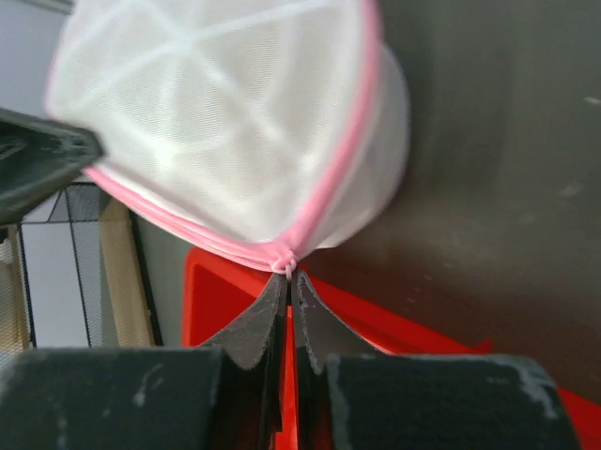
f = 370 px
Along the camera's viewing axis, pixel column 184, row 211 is 6.1 in out.
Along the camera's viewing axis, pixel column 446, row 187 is 8.8 in out.
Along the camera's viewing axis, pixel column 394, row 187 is 9.7 in out.
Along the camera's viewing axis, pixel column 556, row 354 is 7.3 in out.
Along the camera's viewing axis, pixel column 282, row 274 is 5.4 in out.
